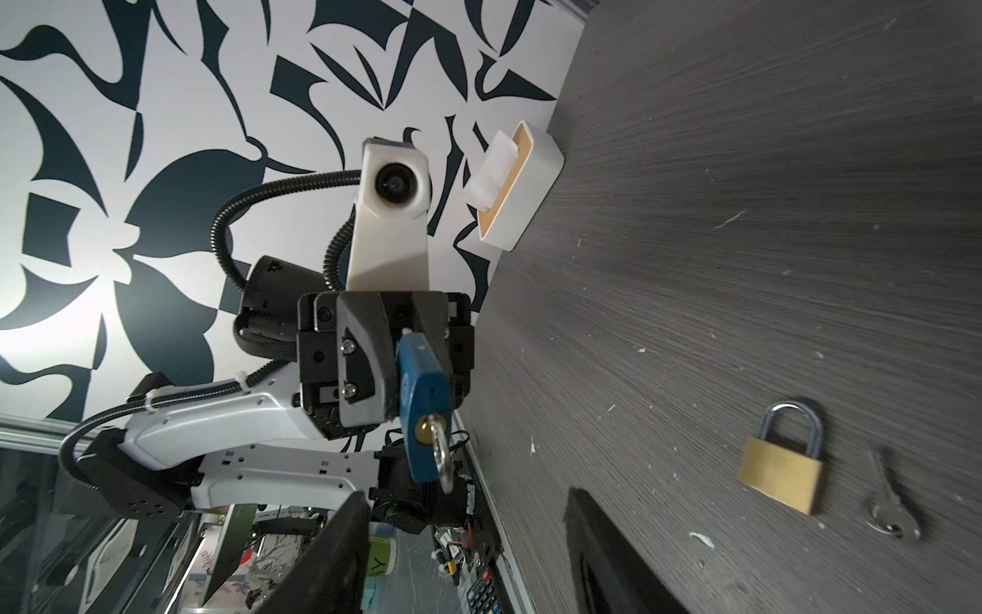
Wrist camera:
Where does the blue padlock at (422,404) sit, left or right, with respect to the gripper?
Answer:
Left.
How much farther forward along the gripper's pointing direction is the blue padlock at (422,404) than the fingertips? No need to be exact. Say it as you would aloud.
Answer:
Two centimetres.
Up or down in the image to point at the blue padlock at (422,404)?
Answer:
Up.
What about the silver key at (439,454), within 4 centimetres of the jaw tips?
Answer:
Yes.
